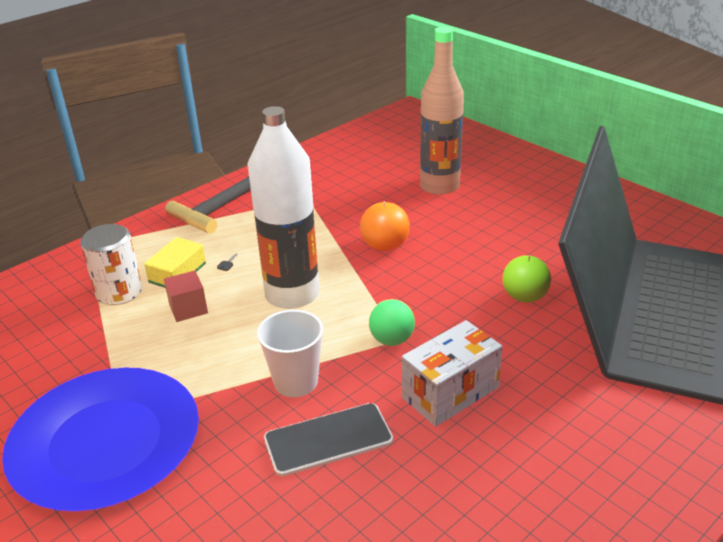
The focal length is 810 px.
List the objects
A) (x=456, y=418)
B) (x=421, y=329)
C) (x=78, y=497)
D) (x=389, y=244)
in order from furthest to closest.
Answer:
(x=389, y=244)
(x=421, y=329)
(x=456, y=418)
(x=78, y=497)

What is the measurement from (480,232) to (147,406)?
64.1 centimetres

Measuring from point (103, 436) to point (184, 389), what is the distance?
119 millimetres

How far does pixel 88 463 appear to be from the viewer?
3.299ft

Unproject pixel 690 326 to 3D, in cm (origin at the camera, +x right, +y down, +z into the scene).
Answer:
(47.6, 8.0, 116.6)

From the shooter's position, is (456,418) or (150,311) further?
(150,311)

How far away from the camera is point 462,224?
1430 mm

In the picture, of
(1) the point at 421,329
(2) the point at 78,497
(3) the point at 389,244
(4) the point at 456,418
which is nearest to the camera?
(2) the point at 78,497

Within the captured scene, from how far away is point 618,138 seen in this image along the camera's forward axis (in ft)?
4.963

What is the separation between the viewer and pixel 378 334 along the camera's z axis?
114.2 centimetres

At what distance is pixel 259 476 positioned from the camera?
986mm

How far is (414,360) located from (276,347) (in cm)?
20.1

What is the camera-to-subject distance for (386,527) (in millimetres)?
920

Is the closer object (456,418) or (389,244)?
(456,418)

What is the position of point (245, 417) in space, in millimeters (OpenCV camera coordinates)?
(-153, 194, 1066)

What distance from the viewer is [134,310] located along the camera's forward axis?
1.261 meters

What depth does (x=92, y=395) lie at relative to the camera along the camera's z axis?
3.601ft

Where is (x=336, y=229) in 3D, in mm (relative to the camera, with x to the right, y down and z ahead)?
(-44, -73, 1429)

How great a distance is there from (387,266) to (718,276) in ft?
1.705

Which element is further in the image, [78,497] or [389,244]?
[389,244]

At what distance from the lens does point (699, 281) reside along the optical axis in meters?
1.253

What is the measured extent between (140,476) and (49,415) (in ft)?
0.587

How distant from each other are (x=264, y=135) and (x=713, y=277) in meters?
0.726
